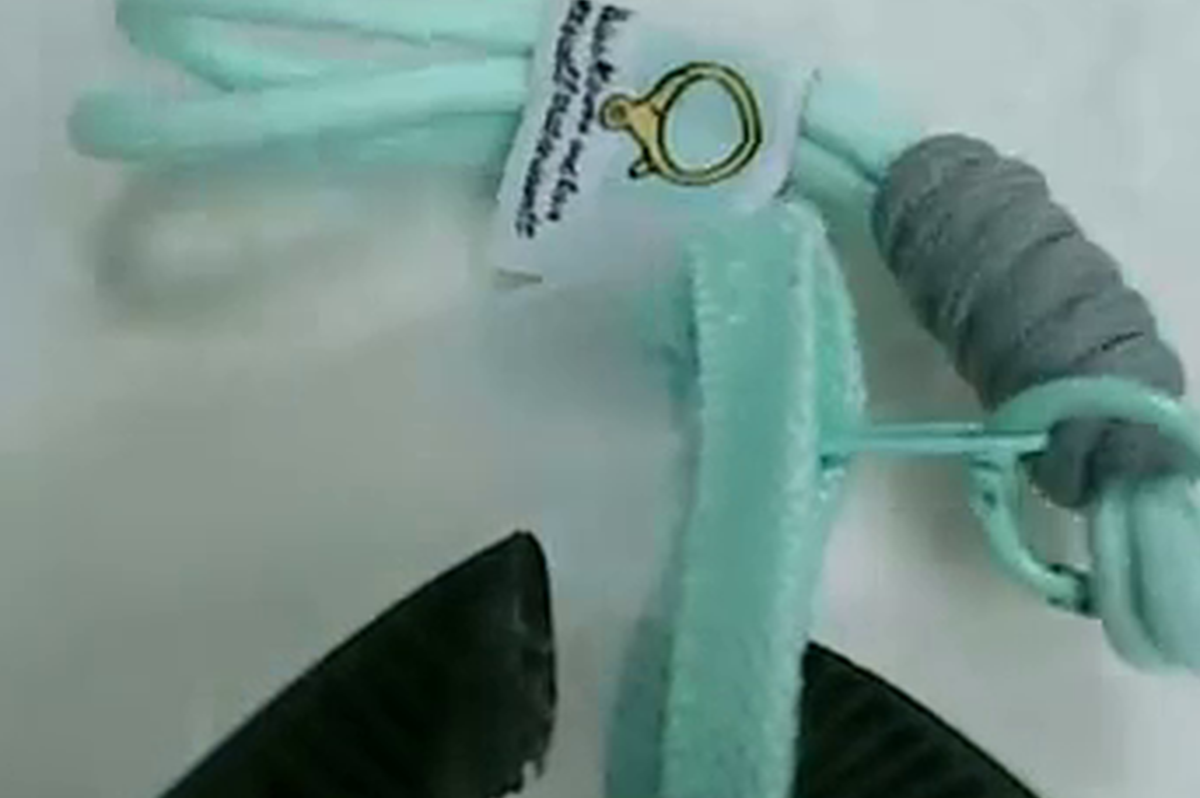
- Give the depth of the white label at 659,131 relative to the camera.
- 17 cm
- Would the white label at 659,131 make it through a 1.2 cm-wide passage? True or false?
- false
